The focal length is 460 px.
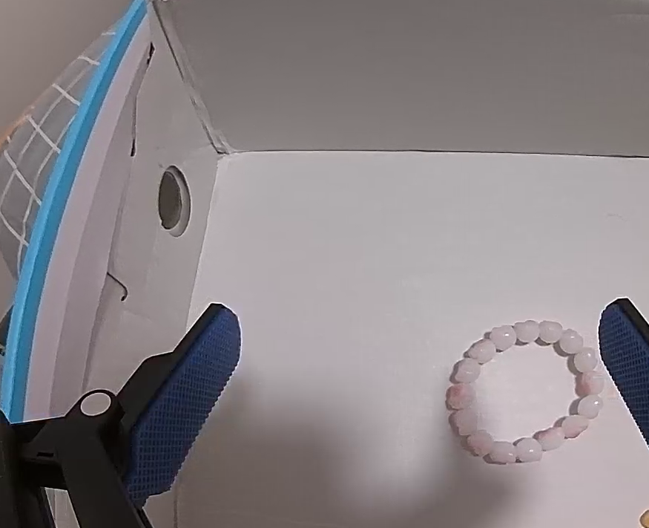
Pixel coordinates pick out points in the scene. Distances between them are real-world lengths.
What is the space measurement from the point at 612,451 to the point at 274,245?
7.97 inches

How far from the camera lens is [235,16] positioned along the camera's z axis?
0.174 m

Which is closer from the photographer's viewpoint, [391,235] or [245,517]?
[245,517]

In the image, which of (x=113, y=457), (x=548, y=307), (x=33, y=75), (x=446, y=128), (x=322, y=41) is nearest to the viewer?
(x=113, y=457)

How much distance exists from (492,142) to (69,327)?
0.745 ft

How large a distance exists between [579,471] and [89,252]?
0.224m

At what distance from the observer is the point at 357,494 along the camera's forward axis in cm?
19.1

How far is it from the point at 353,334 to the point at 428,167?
0.103 metres

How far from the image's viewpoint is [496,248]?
8.89 inches

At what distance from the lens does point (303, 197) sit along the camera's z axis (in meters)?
0.251

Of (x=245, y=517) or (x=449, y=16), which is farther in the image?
(x=245, y=517)

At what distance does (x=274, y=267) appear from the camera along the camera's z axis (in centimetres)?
23.8

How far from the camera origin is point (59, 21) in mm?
595

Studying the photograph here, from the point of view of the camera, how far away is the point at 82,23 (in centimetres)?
63.2

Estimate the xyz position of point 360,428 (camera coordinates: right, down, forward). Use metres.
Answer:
(0.014, 0.076, 0.202)

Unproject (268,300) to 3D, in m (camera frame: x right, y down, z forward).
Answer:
(-0.029, 0.019, 0.232)

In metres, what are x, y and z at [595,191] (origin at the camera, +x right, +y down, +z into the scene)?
(0.157, -0.039, 0.230)

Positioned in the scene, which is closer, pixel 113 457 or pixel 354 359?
pixel 113 457

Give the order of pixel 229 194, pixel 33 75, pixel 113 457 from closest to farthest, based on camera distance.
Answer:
pixel 113 457 → pixel 229 194 → pixel 33 75

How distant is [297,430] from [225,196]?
0.437 ft

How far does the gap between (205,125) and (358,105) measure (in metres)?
0.088

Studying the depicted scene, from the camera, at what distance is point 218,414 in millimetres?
213

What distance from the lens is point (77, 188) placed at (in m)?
0.136
